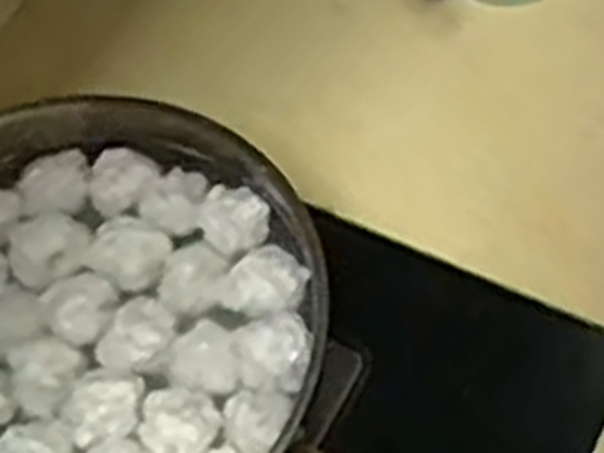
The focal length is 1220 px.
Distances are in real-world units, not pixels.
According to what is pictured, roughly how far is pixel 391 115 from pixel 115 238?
223mm

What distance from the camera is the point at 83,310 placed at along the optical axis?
605mm

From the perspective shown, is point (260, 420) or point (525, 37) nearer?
point (260, 420)

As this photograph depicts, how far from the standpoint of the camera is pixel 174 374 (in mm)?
585

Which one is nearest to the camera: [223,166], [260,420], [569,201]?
[260,420]

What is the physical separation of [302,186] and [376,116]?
6.4cm

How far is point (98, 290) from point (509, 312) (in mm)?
251

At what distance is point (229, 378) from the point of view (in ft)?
1.907

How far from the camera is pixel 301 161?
77.4cm

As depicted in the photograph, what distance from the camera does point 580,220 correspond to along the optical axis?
2.417 ft

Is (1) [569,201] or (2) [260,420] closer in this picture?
(2) [260,420]

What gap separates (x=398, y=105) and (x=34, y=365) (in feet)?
0.963

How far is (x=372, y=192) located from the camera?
76.0 centimetres

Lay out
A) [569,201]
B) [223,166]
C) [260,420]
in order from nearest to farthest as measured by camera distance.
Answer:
[260,420]
[223,166]
[569,201]

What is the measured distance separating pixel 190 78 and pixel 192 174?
0.659 ft

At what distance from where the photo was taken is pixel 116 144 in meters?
0.639

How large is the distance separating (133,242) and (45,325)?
58 mm

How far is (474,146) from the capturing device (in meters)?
0.762

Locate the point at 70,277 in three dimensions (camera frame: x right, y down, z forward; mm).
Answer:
(-112, 25, 617)

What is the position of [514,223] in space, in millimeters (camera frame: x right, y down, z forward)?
(130, -2, 736)

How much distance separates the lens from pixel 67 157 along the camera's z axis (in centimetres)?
64.7

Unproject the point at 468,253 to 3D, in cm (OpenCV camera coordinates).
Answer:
(10.1, 1.6, 73.5)
